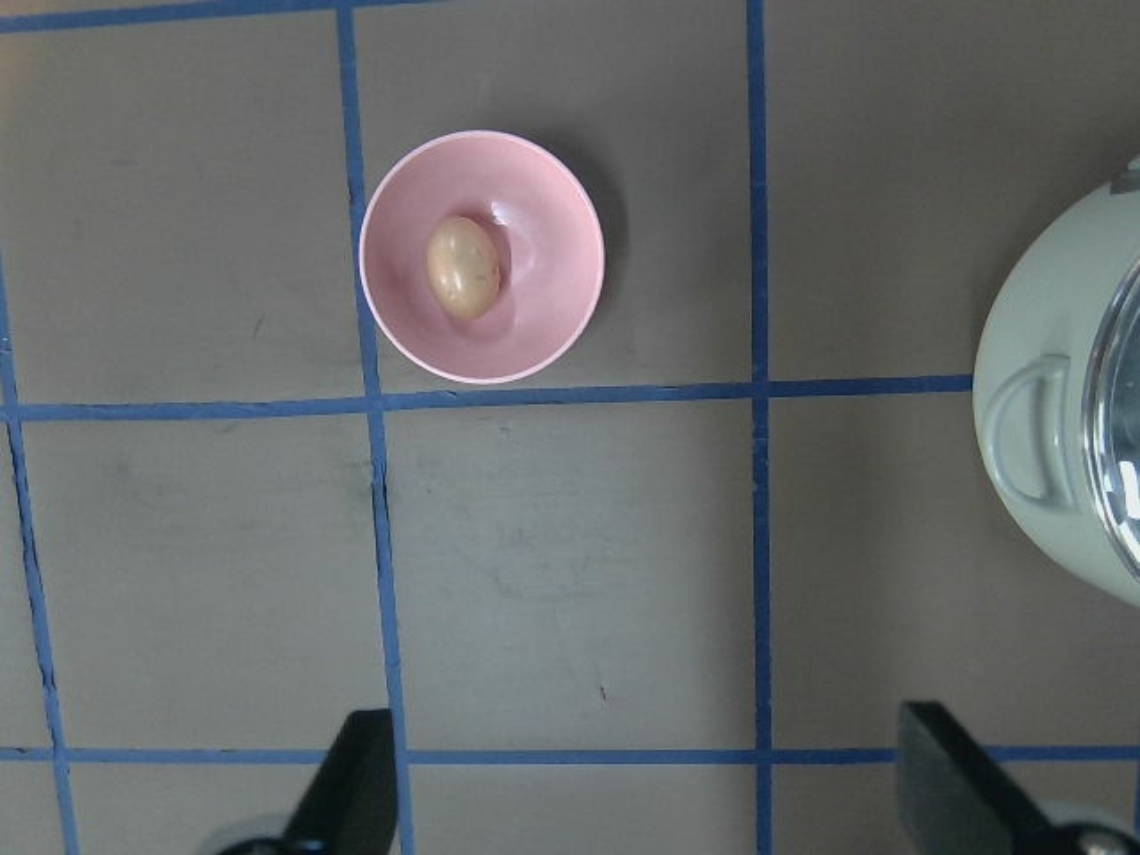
Input: Hey, how wide's the egg near <460, 250>?
Output: 4.1 cm
Input: Where along the depth axis is the egg near <460, 250>, counting from the camera?
Output: 46.4 cm
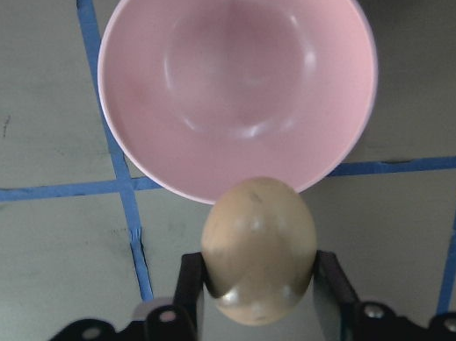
Input: Where along the depth axis is the egg near <259, 236>, counting from the camera?
Output: 14.3 cm
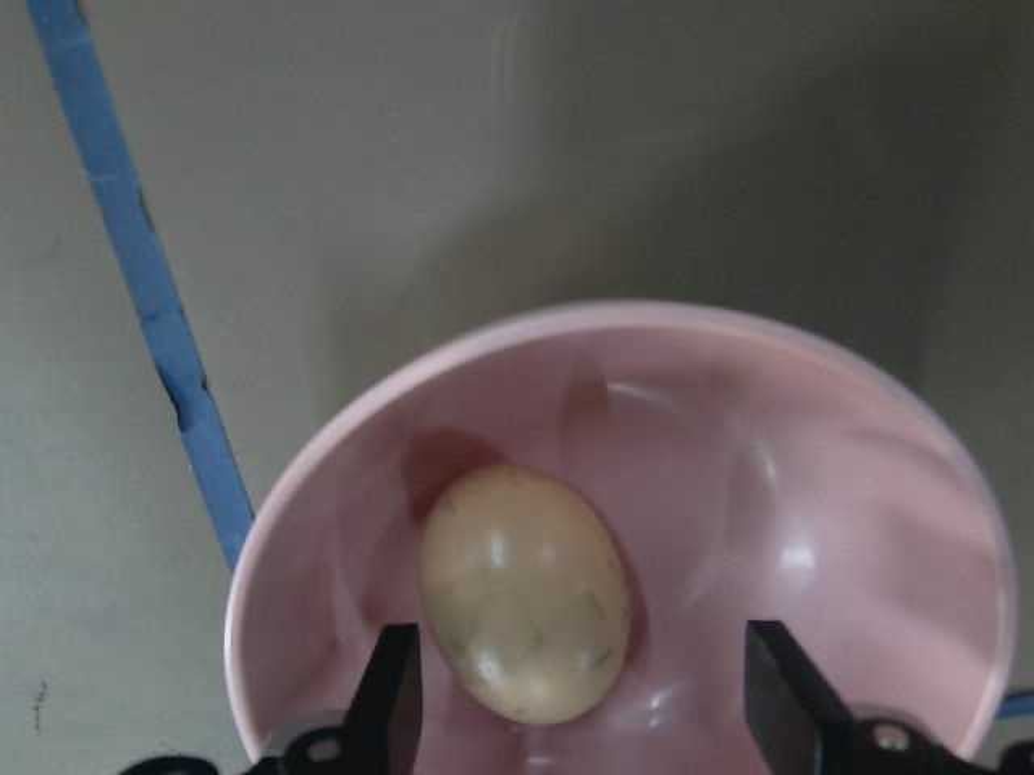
Input: Where along the depth axis is the egg near <522, 577>, counting from the camera?
Output: 14.4 cm
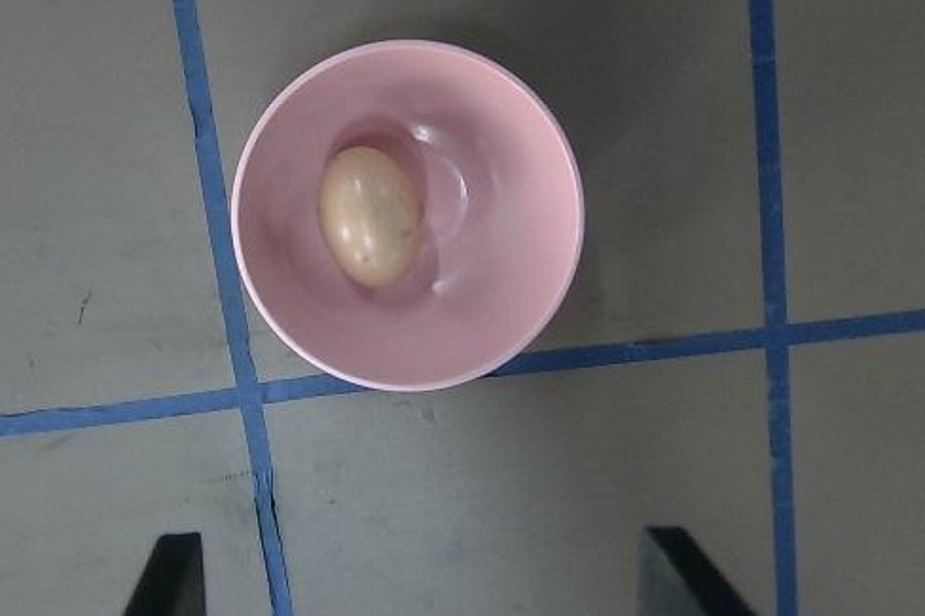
Input: Where along the depth axis is the egg near <370, 211>, counting from the camera?
Output: 35.1 cm
